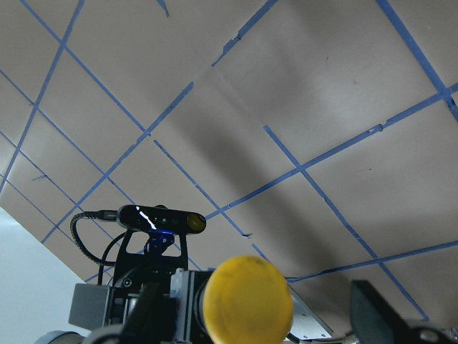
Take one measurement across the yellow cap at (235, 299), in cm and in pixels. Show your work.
True size ≈ 3.6 cm
Endpoints: (203, 299), (291, 299)
Size in pixels = 291 − 203 = 88 px
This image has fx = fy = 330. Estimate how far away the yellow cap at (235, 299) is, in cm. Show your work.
Depth = focal length × true size / size in pixels = 330 × 3.6 / 88 = 13.5 cm
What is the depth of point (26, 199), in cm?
116.6
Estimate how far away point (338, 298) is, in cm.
76.5
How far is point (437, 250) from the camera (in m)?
0.579
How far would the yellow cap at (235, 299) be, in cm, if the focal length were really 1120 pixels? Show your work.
Depth = focal length × true size / size in pixels = 1120 × 3.6 / 88 = 45.8 cm
